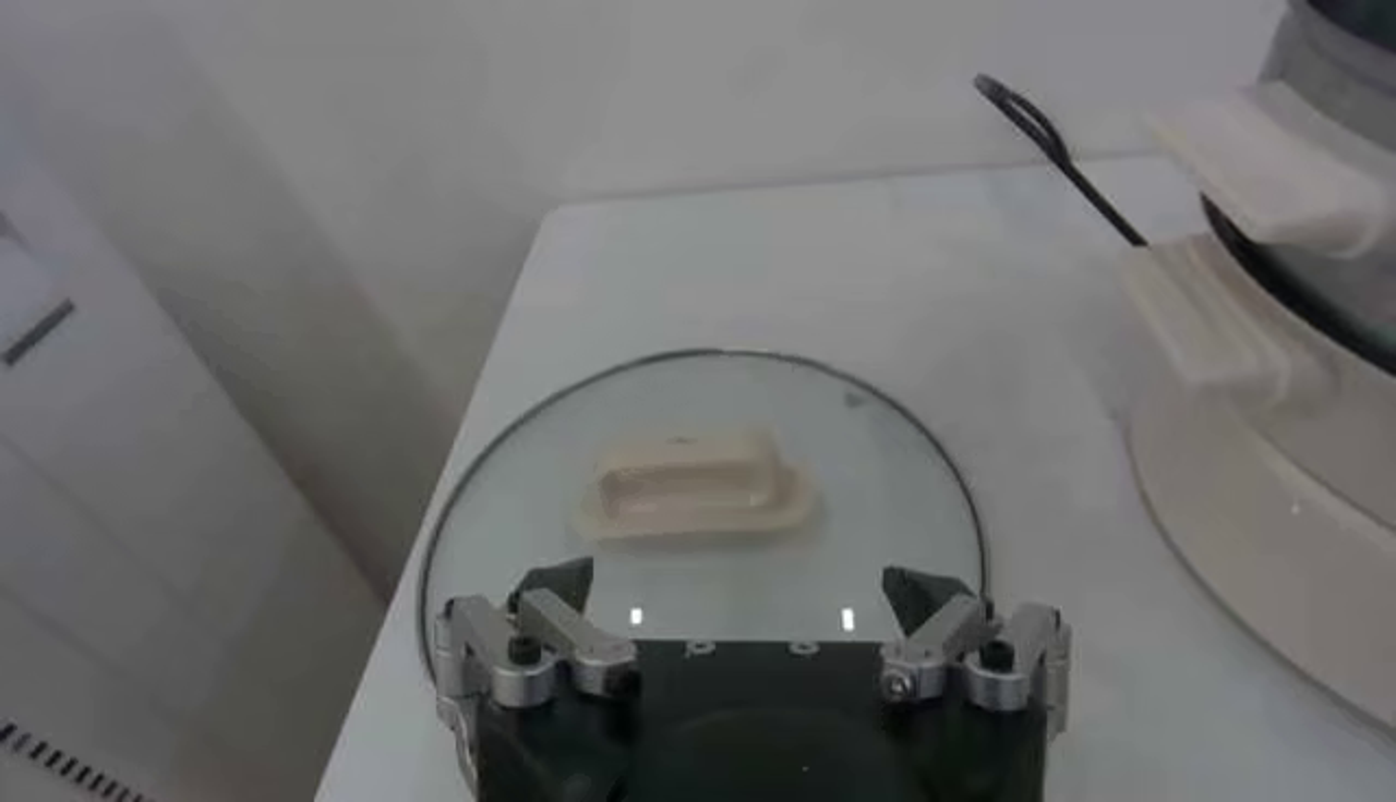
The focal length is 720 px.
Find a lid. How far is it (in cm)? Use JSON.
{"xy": [694, 585], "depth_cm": 33.8}
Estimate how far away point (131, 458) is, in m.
0.50
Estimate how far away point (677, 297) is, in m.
0.51
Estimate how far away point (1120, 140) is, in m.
0.58
